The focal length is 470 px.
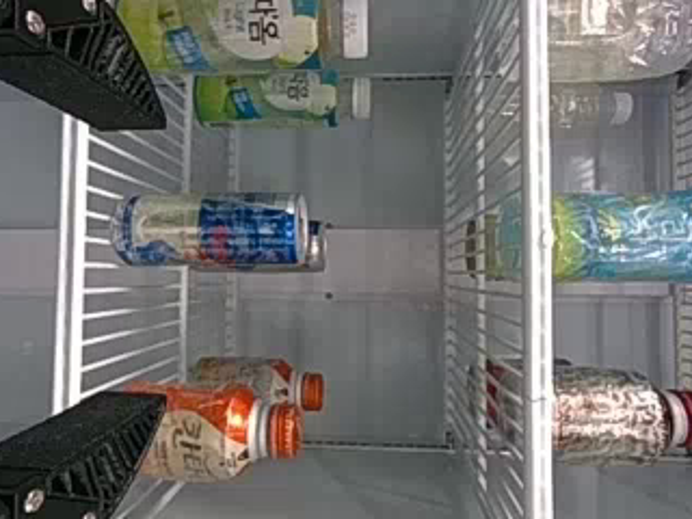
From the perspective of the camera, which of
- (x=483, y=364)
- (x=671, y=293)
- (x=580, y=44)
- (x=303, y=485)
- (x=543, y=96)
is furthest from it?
(x=671, y=293)

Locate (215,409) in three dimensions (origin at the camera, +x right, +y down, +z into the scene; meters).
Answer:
(-0.088, 0.101, 0.315)

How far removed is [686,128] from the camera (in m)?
0.562

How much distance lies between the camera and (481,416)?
1.377 ft

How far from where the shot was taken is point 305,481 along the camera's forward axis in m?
0.492

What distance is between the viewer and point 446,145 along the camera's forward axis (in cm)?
59.3

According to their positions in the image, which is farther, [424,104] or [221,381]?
[424,104]

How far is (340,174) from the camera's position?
0.624 meters

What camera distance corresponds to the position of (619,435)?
1.006 feet

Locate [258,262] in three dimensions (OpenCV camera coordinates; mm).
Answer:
(-64, 2, 339)

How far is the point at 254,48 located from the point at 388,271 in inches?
13.72

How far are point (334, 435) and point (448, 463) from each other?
0.151m

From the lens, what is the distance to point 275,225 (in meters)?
0.322

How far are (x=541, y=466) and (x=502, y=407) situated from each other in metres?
0.095

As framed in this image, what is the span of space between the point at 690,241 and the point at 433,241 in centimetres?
31.7

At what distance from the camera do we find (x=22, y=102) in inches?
25.94

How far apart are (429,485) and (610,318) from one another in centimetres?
32.1

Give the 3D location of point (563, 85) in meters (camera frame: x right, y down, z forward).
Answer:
(0.201, -0.161, 0.435)

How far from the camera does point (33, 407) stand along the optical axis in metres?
0.642

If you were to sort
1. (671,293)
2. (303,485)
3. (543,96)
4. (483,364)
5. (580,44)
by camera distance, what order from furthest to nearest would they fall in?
(671,293) > (303,485) > (483,364) > (580,44) > (543,96)

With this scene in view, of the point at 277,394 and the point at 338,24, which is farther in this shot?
the point at 277,394

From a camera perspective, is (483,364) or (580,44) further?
(483,364)

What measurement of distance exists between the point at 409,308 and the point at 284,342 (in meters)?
0.172
